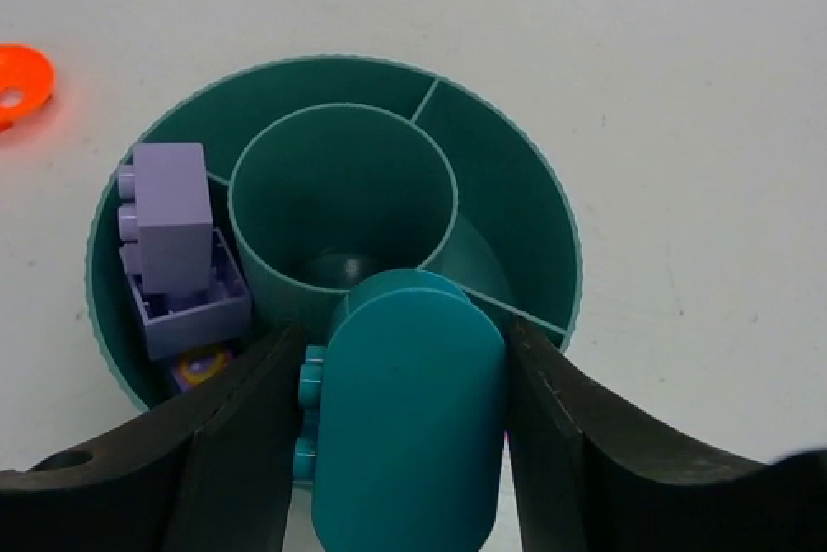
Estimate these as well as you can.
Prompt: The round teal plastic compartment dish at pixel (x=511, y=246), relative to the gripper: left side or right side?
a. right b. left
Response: a. right

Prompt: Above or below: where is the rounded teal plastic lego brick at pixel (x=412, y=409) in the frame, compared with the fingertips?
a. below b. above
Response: a. below

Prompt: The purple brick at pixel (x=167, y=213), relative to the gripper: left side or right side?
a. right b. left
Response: b. left

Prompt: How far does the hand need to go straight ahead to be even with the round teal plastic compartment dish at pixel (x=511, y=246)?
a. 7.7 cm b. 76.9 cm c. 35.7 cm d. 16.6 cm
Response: a. 7.7 cm

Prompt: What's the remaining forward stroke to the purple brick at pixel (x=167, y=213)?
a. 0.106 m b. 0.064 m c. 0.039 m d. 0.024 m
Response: c. 0.039 m

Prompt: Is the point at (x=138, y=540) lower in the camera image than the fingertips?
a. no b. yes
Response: b. yes

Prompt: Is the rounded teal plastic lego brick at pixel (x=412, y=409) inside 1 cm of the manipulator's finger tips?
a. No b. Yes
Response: a. No

